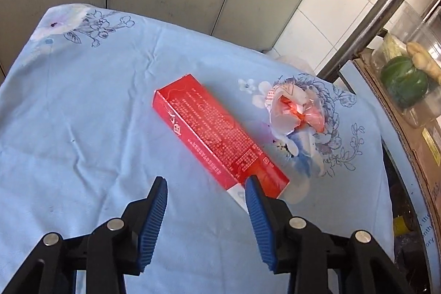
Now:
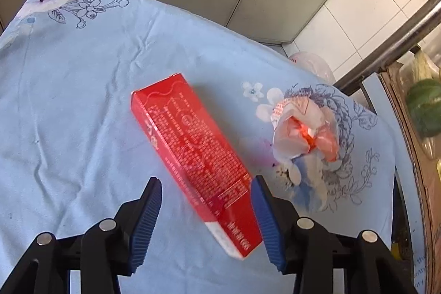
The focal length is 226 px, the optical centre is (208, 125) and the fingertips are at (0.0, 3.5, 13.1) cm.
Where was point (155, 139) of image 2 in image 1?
[178, 126]
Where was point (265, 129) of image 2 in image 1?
[261, 114]
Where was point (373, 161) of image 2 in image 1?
[359, 133]
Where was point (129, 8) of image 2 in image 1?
[136, 27]
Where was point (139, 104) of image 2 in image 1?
[162, 99]
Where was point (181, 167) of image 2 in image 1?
[204, 143]
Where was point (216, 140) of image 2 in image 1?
[226, 121]
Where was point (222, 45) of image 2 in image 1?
[218, 52]
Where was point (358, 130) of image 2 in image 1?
[341, 109]
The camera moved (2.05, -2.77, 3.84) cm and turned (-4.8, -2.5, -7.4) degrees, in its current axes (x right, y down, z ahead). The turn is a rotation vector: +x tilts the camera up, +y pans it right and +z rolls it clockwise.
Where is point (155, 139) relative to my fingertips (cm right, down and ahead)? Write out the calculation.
Match in image 1: (178, 126)
Lens distortion: small
With the camera's turn undone = (178, 126) rotated by (4.8, 2.5, 7.4) degrees = (189, 104)
Parallax in y = 104 − 139 = -35 px
Pixels from centre = 104 − 125 = -21 px
Depth = (focal length × move down − pixels from centre × move ahead) ÷ parallax = (226 × (-2.77) − (-21) × 3.84) ÷ (-35) = (-626.02 − (-80.64)) ÷ (-35) = -545.38 ÷ (-35) = 15.6 cm
Right of the camera = (x − centre x) × depth ÷ focal length = (155 − 208) × 15.6 ÷ 226 = -3.7 cm
Down from the camera = (y − centre y) × depth ÷ focal length = (139 − 125) × 15.6 ÷ 226 = 1.0 cm
Offset = (right, down, depth) − fingertips = (-3.7, 1.0, 15.6) − (0.0, 3.5, 13.1) = (-3.7, -2.5, 2.5) cm
If I closed now, would that point be between the fingertips? no
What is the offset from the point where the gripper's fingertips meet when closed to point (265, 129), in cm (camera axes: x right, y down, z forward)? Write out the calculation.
Match in image 1: (261, 114)
Lens distortion: small
With the camera's turn undone = (261, 114) rotated by (4.8, 2.5, 7.4) degrees = (274, 102)
Parallax in y = 102 − 129 = -27 px
Pixels from centre = 102 − 125 = -23 px
Depth = (focal length × move down − pixels from centre × move ahead) ÷ parallax = (226 × (-2.77) − (-23) × 3.84) ÷ (-27) = (-626.02 − (-88.32)) ÷ (-27) = -537.7 ÷ (-27) = 19.9 cm
Right of the camera ≈ 5.2 cm
Down from the camera ≈ 0.4 cm
Offset = (right, down, depth) − fingertips = (5.2, 0.4, 19.9) − (0.0, 3.5, 13.1) = (5.2, -3.1, 6.8) cm
If I closed now, would that point be between the fingertips? no
